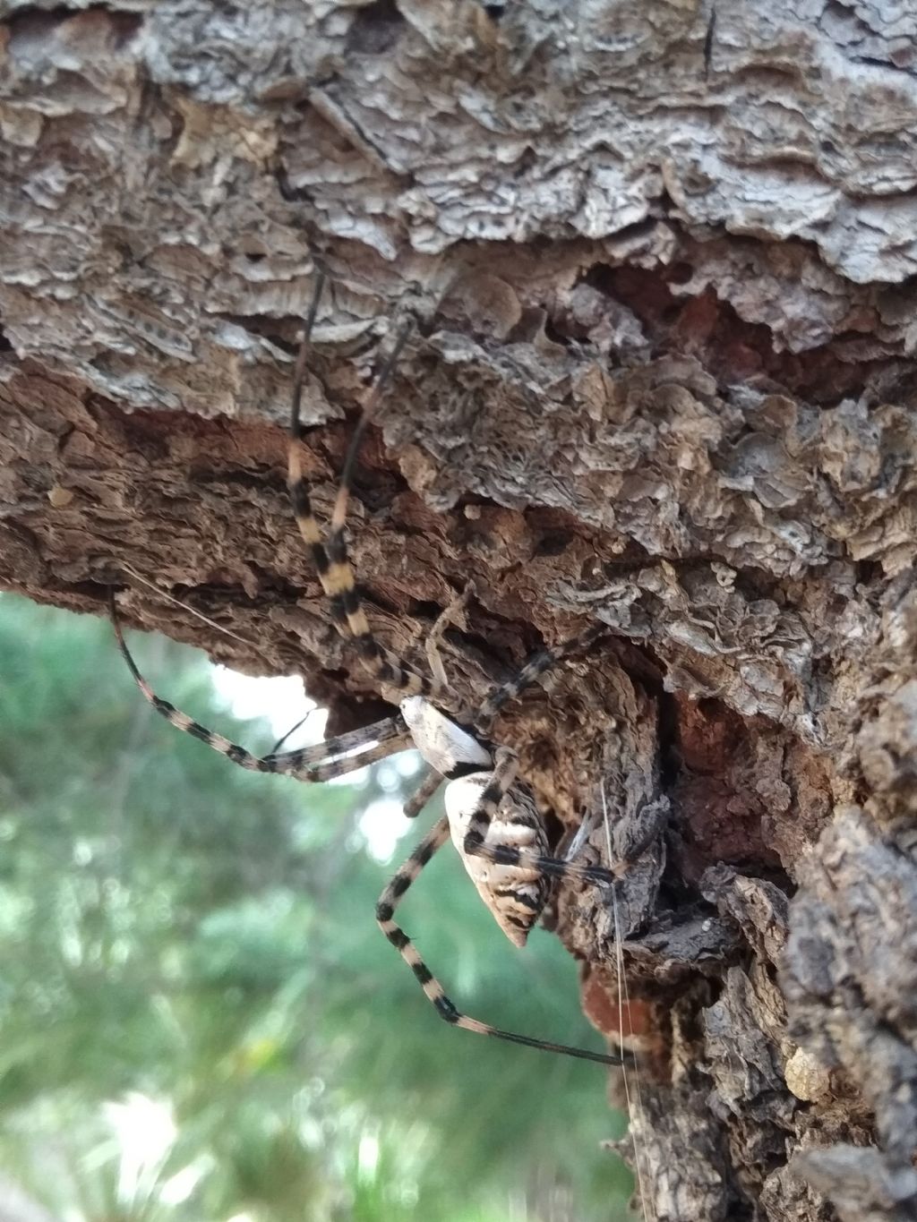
Question: What's the range from the camera to the argiope lobata spider at pixel (441, 739)?
Answer: about 5.4 in

Question: How long would a straight line from the surface at (792, 35) to the argiope lobata spider at pixel (441, 739) be?
Answer: about 2.7 in

Question: Compared with the surface at (792, 35), is the surface at (204, 538) farther from the camera?
Answer: yes

Question: What's the depth of the surface at (250, 517) in this frame?
Answer: about 4.8 in

Question: At what distance from the camera does the surface at (547, 377) appear?
Answer: about 4.2 in

Question: Not the pixel distance, the real one: how far is the surface at (547, 377) from the surface at (250, 517)?
Answer: about 1.2 in

